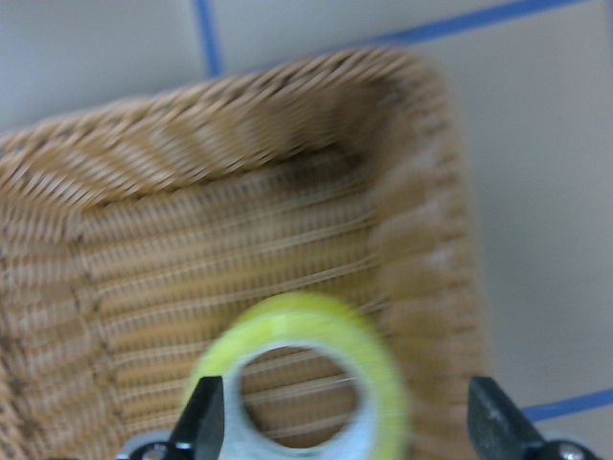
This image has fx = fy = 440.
Work out how far left or right the tape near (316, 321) is from the claw.
left by 0.9cm
If the end effector travels 2.7cm straight along where it's pointed, does it stop short of the tape?
A) Yes B) No
A
Teleop check: in the wrist view, should I jog up or down to line up with the tape, and how far?
up by 0.8cm
